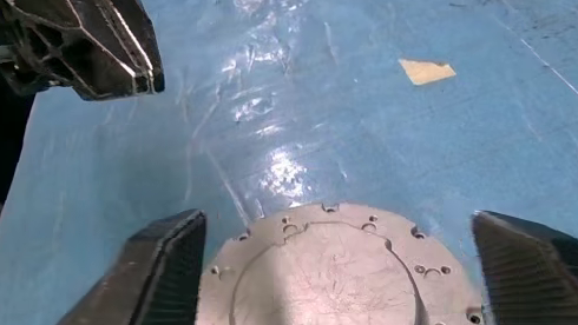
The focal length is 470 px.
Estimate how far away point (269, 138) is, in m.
0.268
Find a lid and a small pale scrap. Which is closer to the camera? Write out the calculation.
Lid: pixel (328, 311), depth: about 13.5 cm
Small pale scrap: pixel (427, 73), depth: about 26.9 cm
Comparison: 13.5 < 26.9
Closer to the camera: lid
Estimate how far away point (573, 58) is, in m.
0.245
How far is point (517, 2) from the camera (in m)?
0.291
